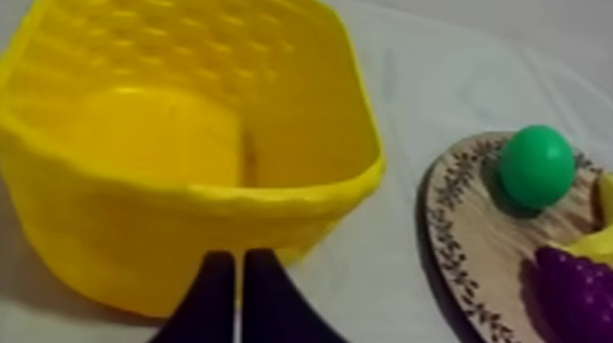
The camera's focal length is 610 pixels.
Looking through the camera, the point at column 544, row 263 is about seventeen inches away.
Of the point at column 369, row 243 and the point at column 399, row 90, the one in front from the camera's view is the point at column 369, row 243.
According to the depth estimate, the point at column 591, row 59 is thirty-two inches from the camera.
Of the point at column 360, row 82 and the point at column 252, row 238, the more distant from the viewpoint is the point at column 360, row 82.
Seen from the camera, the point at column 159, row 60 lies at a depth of eighteen inches.
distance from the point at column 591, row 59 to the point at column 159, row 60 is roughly twenty-six inches
